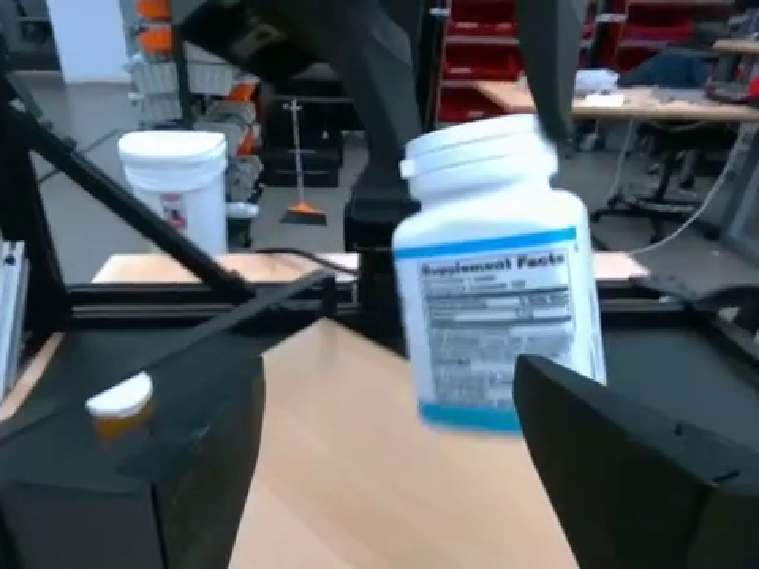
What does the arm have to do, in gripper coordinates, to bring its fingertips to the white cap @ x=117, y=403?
left by 167 mm / down by 148 mm / forward by 213 mm
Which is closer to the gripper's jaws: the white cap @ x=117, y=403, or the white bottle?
the white bottle
